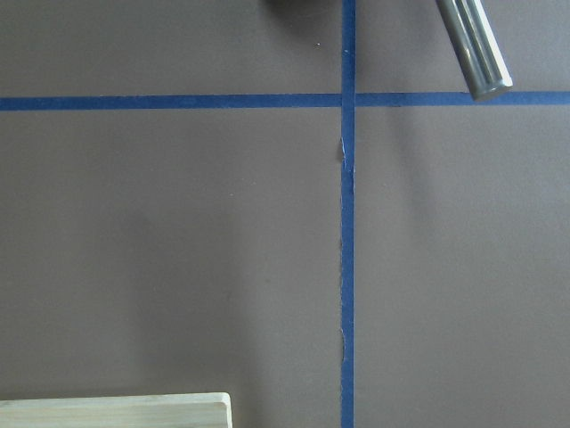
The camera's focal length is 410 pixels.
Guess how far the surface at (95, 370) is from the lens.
32.8 centimeters
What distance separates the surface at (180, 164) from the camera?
31.8 centimeters
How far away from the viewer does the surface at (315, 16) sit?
31.0 centimeters
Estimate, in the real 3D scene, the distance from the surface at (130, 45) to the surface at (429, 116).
23.4 centimeters
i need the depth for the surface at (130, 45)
31.2 centimeters
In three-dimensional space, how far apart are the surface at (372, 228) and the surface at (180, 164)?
15.7 centimeters
